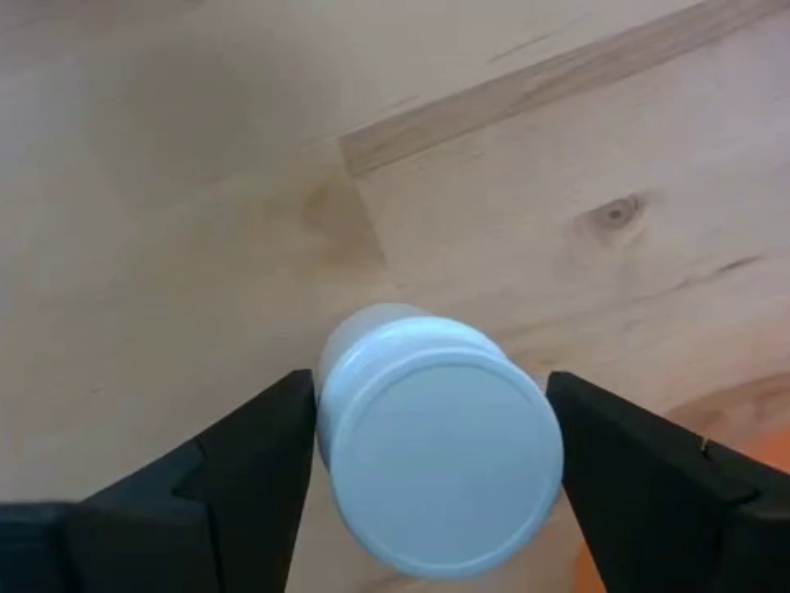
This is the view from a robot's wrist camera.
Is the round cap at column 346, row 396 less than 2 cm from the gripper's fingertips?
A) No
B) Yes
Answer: A) No
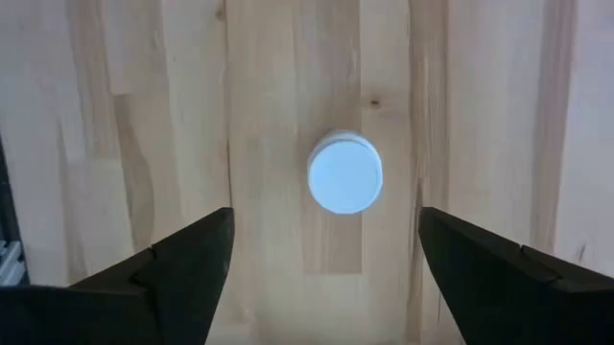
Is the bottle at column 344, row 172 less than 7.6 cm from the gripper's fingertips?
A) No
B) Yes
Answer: B) Yes
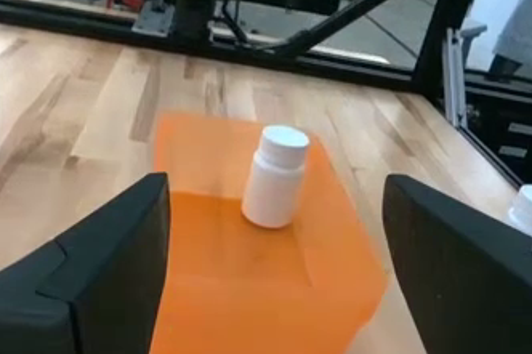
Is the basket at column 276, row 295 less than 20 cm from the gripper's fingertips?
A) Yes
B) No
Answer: A) Yes
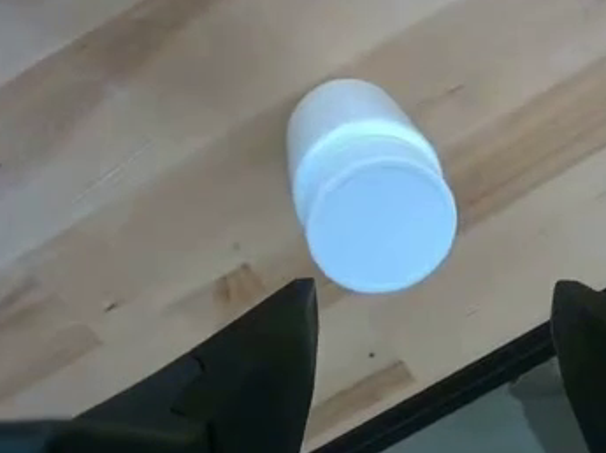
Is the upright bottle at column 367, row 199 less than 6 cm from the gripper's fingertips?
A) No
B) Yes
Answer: B) Yes
